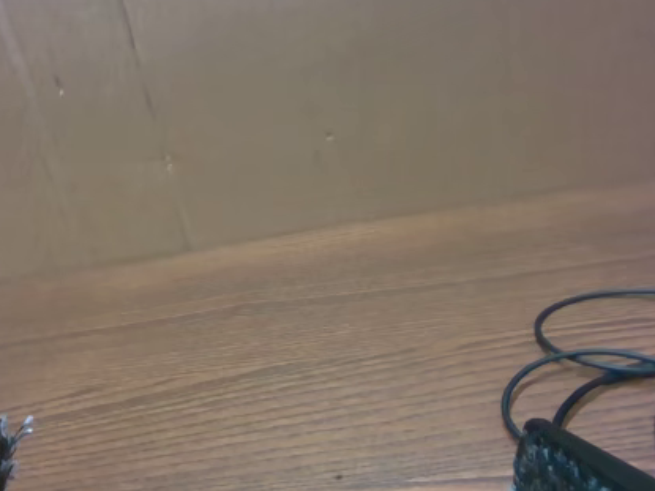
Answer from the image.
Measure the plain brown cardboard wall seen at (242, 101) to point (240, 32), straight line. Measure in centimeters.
7.2
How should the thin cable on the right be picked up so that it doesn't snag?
Gently, loosening its loops first.
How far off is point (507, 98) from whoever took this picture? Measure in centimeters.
58.8
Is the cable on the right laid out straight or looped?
Looped.
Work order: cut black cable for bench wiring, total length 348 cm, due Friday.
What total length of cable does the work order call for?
The work order calls for 348 cm of cable.
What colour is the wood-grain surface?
The wood-grain surface is brown.
